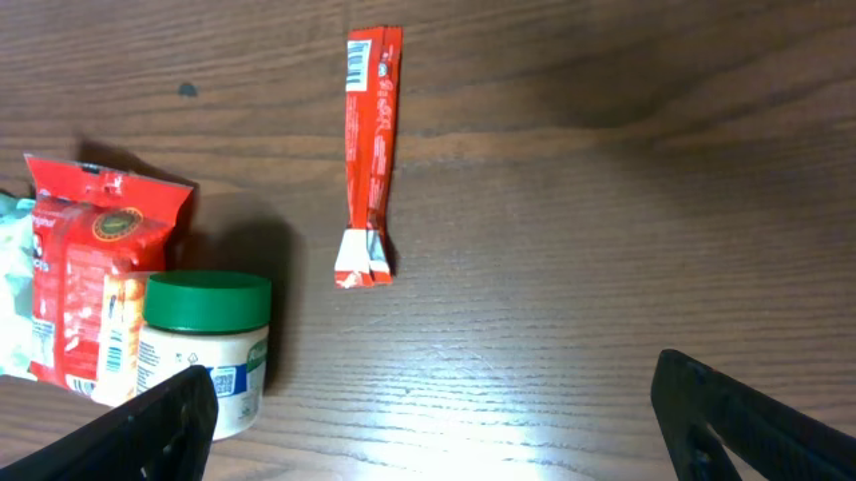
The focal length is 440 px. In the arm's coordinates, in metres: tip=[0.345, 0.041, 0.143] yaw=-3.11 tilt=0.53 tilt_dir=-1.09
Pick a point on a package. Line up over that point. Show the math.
Package: at (104, 211)
Going straight down, the gripper lands at: (491, 312)
Error right in the image ≈ -0.248 m
Error up in the image ≈ 0.058 m
Image right, in the arm's axes = (cos(yaw), sin(yaw)) = (cos(-3.11), sin(-3.11)) = (-1.000, -0.032)
Image up, in the arm's axes = (-sin(yaw), cos(yaw)) = (0.032, -1.000)
Move = error right × image right + error up × image up = -0.248 × (-1.000, -0.032) + 0.058 × (0.032, -1.000) = (0.250, -0.050) m
New position = tip + move = (0.345, 0.041) + (0.250, -0.050) = (0.595, -0.009) m
Length of the move = √(0.250² + (-0.050)²) = 0.255 m
Lined up already (within 0.02 m)? 0.255 ≥ 0.02, so no
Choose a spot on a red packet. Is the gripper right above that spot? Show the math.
Red packet: at (364, 271)
Going straight down, the gripper lands at: (491, 312)
Error right in the image ≈ -0.071 m
Error up in the image ≈ 0.021 m
Image right, in the arm's axes = (cos(yaw), sin(yaw)) = (cos(-3.11), sin(-3.11)) = (-1.000, -0.032)
Image up, in the arm's axes = (-sin(yaw), cos(yaw)) = (0.032, -1.000)
Move = error right × image right + error up × image up = -0.071 × (-1.000, -0.032) + 0.021 × (0.032, -1.000) = (0.072, -0.019) m
New position = tip + move = (0.345, 0.041) + (0.072, -0.019) = (0.417, 0.022) m
Length of the move = √(0.072² + (-0.019)²) = 0.074 m
Lined up (within 0.02 m)? 0.074 ≥ 0.02, so no
